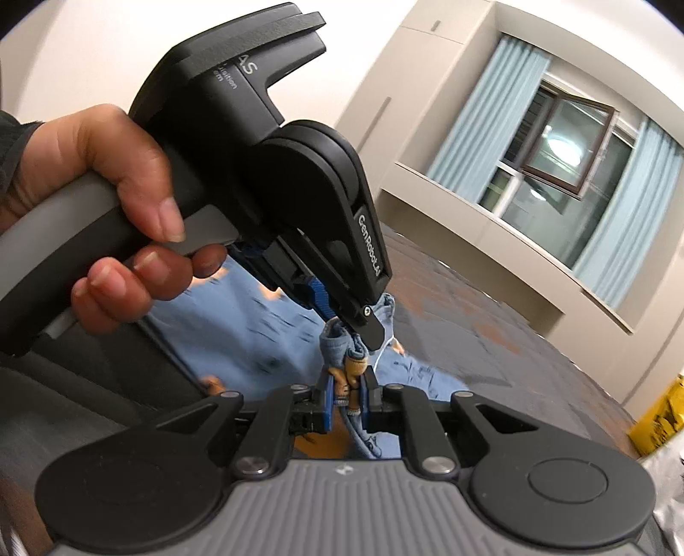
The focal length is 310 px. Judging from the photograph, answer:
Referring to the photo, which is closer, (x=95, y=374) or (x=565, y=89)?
(x=95, y=374)

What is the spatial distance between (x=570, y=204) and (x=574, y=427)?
8.375 ft

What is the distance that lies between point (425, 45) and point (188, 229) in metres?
2.489

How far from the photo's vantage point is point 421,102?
1797 mm

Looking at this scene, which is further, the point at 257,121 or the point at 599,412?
the point at 599,412

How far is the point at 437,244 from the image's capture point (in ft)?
7.396

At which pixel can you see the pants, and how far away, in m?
[239,325], 0.243 m

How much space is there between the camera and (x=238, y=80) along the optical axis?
0.286ft

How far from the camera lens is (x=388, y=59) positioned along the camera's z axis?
1846mm

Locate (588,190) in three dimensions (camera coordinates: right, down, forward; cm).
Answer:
(219.0, -96.9, 209.8)

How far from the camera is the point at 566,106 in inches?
73.80

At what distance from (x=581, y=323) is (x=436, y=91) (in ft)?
5.760

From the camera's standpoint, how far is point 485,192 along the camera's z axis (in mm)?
2338

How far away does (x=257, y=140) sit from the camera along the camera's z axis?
9.8cm

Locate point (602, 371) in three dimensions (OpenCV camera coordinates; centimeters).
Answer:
(163.9, 46.1, 147.9)

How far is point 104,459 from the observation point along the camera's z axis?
0.049m

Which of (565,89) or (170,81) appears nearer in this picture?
(170,81)

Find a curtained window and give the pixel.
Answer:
(568, 162)

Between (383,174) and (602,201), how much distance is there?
2.052 meters
